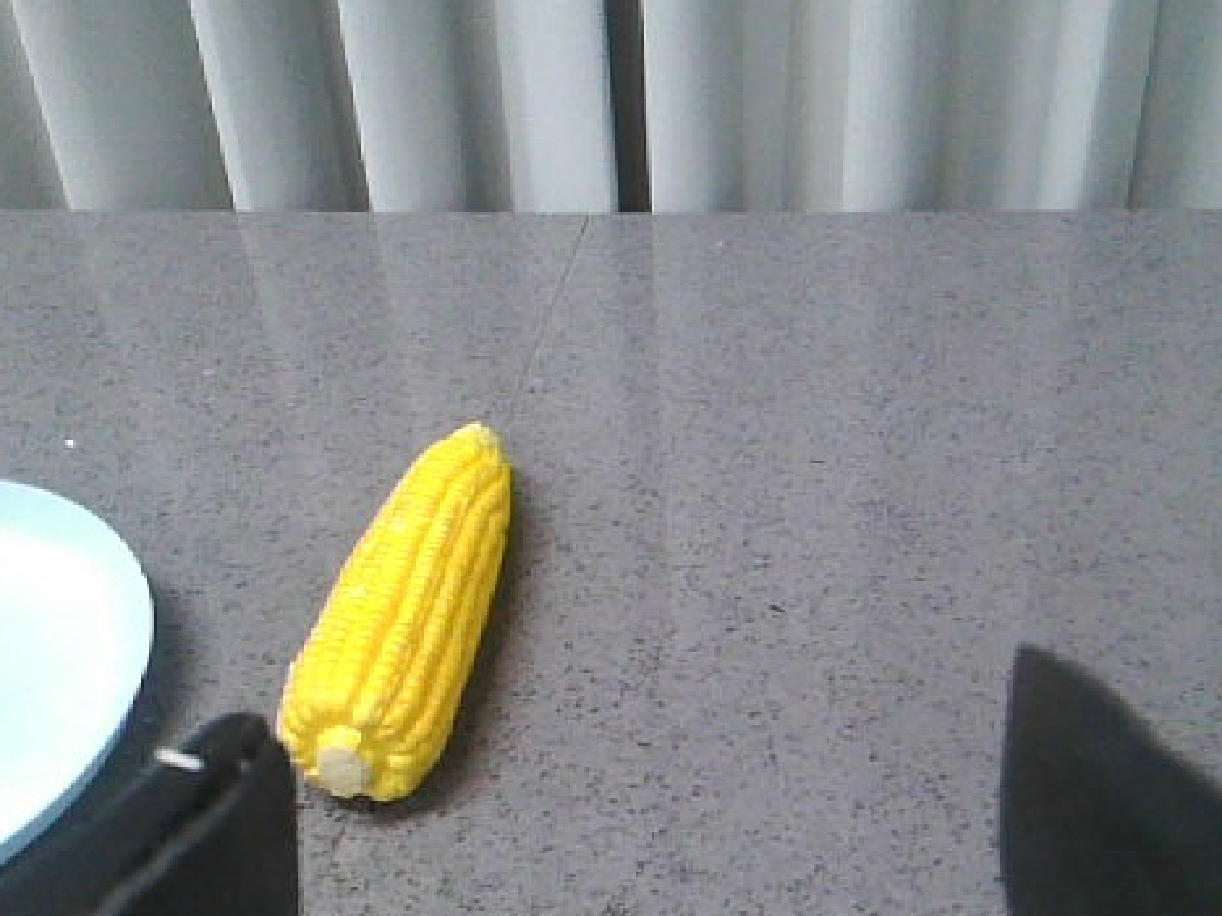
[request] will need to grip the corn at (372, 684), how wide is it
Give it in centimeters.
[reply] Maybe 4.7cm.
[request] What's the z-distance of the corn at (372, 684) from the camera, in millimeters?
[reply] I'd say 362mm.
